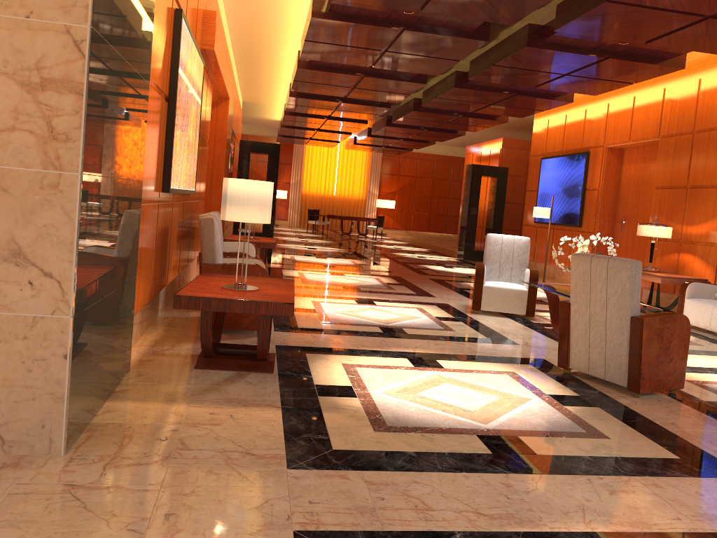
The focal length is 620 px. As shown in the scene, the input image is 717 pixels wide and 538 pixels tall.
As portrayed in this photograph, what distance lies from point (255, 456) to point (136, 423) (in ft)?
2.25

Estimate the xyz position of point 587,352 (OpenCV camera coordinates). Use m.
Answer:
(1.72, 0.81, 4.67)

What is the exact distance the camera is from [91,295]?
2.85 meters

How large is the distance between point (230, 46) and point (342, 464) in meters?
10.9

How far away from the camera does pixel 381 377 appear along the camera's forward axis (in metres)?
4.29

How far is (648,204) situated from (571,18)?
5153 mm

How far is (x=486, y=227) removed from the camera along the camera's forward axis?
54.4ft

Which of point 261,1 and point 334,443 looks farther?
point 261,1

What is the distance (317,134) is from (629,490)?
17.7m

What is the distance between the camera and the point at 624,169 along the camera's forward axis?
37.2ft

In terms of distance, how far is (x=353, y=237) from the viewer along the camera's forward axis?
22248 mm

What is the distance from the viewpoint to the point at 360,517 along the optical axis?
2337 millimetres

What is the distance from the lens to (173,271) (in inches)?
240

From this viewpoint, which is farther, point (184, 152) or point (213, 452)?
point (184, 152)

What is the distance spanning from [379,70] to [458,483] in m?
8.31

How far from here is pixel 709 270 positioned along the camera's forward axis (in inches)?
334

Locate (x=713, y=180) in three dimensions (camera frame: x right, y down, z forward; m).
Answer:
(4.89, -0.88, 8.56)

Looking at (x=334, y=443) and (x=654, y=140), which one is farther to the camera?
(x=654, y=140)

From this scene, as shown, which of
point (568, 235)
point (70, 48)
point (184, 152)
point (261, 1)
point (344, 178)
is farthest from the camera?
point (344, 178)

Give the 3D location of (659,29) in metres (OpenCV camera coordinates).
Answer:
(3.15, -2.25, 6.51)

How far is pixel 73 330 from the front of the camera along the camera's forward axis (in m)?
2.61

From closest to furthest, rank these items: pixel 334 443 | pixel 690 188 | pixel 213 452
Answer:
pixel 213 452
pixel 334 443
pixel 690 188

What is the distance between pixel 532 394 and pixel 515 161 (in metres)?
14.8
